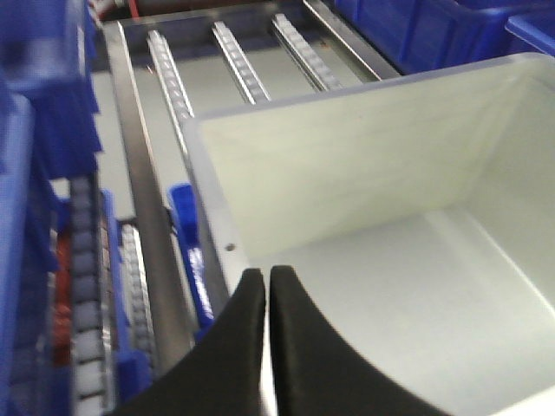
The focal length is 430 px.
- Which one is farther, camera-wise: the surface at (210, 45) or the surface at (270, 174)?
- the surface at (210, 45)
- Which one is farther, camera-wise: the surface at (32, 224) or the surface at (185, 137)?
- the surface at (32, 224)
- Which one is farther, camera-wise: the surface at (349, 238) or the surface at (387, 98)?
- the surface at (349, 238)
- Which one is farther, camera-wise: the surface at (183, 22) or the bin at pixel (347, 173)?
- the surface at (183, 22)
- The surface at (349, 238) is how far from the bin at pixel (347, 173)? A rough figure will do. Say it as you would aloud.
- one hundred eight millimetres
